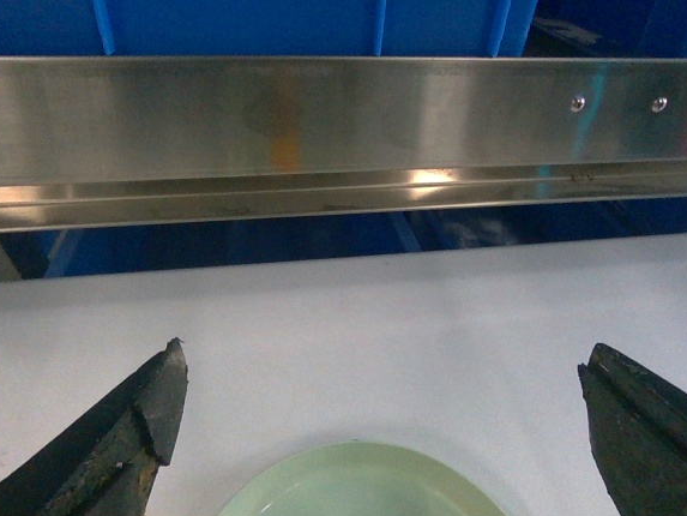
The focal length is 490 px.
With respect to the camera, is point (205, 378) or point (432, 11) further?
point (205, 378)

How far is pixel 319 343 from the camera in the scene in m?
0.339

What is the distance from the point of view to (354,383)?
1.049ft

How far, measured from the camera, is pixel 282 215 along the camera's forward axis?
0.308 meters

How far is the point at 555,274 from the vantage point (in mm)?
409

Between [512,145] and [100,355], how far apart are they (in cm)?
29.8

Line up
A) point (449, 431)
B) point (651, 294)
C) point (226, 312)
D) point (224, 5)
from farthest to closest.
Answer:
point (651, 294), point (226, 312), point (449, 431), point (224, 5)

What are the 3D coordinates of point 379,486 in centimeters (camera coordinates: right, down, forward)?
(2.0, 12.7, 26.7)

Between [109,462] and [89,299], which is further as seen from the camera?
[89,299]

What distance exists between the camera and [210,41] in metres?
0.238

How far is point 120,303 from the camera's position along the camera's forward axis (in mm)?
350

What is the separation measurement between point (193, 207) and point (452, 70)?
0.556 ft

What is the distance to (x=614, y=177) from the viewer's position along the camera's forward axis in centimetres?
35.2

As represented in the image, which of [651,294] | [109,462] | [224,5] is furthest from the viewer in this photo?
[651,294]

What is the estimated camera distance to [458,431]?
0.991 ft

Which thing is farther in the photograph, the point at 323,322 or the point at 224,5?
the point at 323,322

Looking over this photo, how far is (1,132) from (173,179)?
0.276ft

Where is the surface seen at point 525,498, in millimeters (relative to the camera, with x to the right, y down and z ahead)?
(104, 137, 276)

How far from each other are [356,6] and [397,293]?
209 millimetres

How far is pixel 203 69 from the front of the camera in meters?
0.236

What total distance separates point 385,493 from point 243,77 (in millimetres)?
233

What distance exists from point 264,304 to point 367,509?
0.159 metres

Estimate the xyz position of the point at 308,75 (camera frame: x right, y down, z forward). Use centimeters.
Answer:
(-1.8, -9.3, 24.7)
